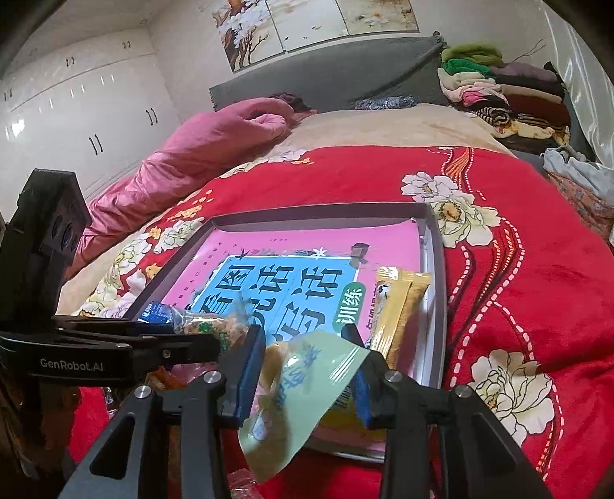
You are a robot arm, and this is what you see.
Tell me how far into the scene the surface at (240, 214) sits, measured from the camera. 12.9 inches, roughly.
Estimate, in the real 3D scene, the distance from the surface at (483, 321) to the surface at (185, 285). Close to 12.2 inches.
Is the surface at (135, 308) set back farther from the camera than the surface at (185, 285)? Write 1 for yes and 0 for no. 0
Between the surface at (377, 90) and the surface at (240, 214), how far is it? It comes to 70.6 inches.
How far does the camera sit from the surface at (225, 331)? The camera is 6.1 inches from the surface at (225, 331).
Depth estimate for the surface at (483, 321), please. The camera is 4.8 inches from the surface at (483, 321).
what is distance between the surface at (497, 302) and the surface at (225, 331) Straight line: 7.8 inches.
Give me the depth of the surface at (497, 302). 5.1 inches, roughly.
